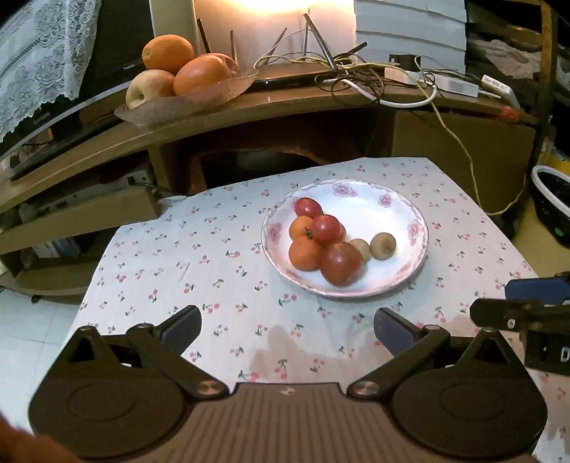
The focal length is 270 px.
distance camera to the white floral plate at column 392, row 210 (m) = 0.31
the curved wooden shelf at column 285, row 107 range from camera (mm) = 346
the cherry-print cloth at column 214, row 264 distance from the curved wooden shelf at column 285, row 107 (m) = 0.24
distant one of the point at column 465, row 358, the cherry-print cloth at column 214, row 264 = cherry-print cloth at column 214, row 264
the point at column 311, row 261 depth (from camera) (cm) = 26
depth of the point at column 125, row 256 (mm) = 327
